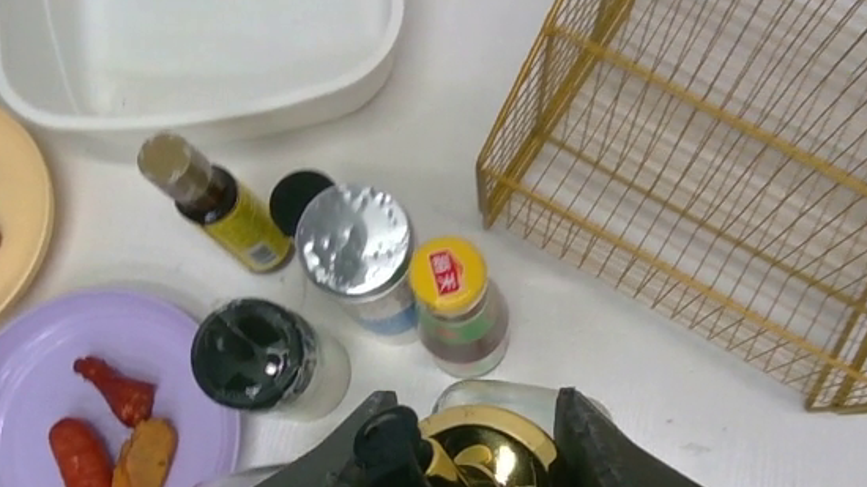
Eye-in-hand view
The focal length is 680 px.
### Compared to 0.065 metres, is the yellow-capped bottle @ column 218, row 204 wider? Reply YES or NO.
NO

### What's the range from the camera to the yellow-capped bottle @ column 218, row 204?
0.381 metres

